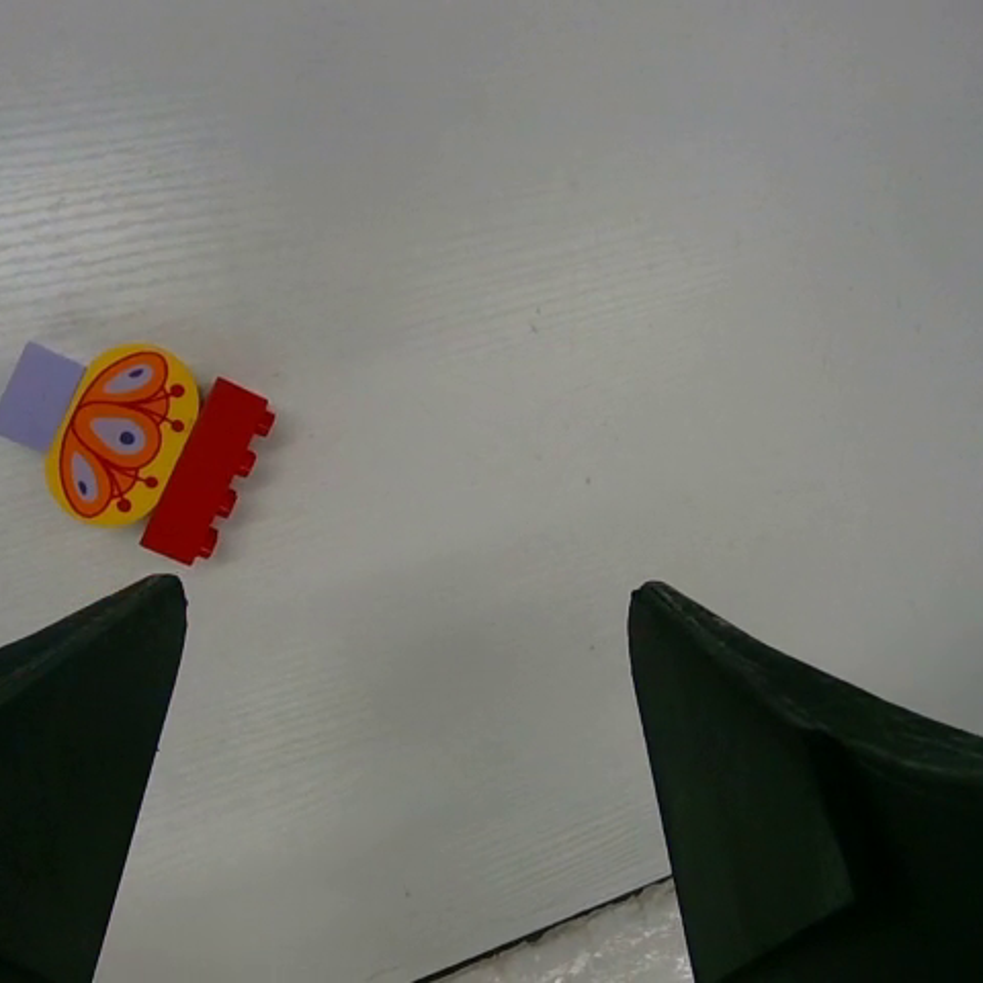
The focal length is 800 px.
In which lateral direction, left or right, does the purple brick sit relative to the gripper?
left
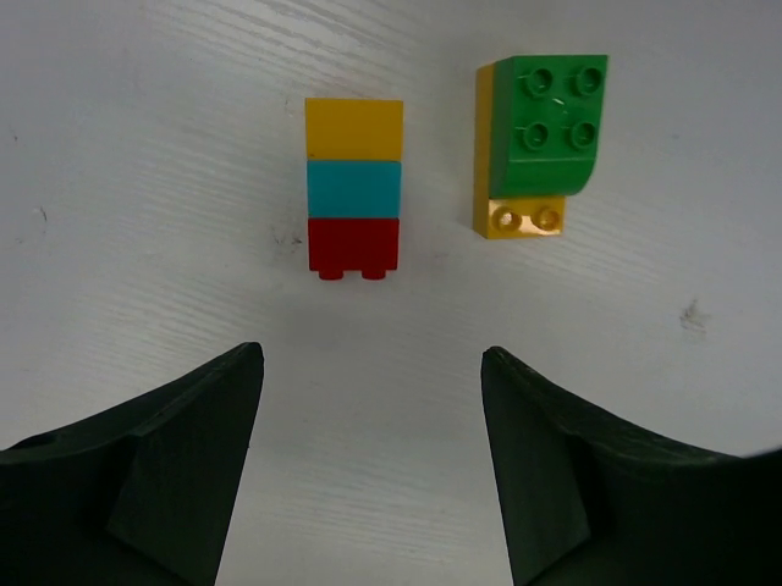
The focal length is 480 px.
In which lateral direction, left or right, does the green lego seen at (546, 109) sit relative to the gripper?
right
